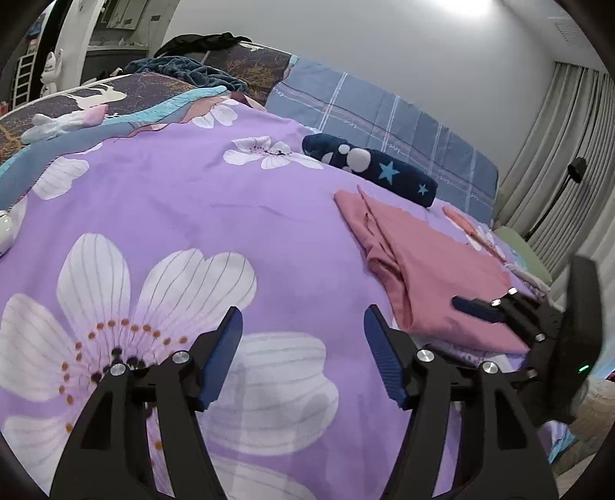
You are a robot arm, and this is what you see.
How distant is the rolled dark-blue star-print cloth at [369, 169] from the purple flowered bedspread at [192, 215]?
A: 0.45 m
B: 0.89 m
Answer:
A
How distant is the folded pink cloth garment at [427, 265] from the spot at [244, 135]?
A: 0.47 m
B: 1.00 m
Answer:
A
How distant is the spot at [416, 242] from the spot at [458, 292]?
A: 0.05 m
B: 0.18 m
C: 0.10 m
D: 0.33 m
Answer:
C
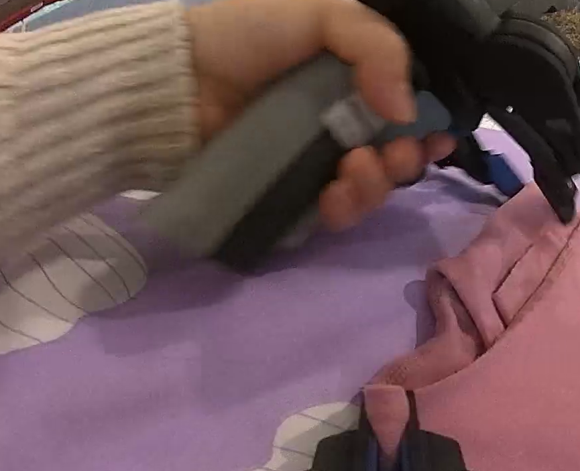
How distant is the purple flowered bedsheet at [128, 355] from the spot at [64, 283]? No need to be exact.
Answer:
0.04 m
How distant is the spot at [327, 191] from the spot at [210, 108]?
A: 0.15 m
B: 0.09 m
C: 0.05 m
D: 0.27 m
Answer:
C
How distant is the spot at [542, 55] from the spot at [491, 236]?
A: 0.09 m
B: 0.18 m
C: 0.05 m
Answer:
A
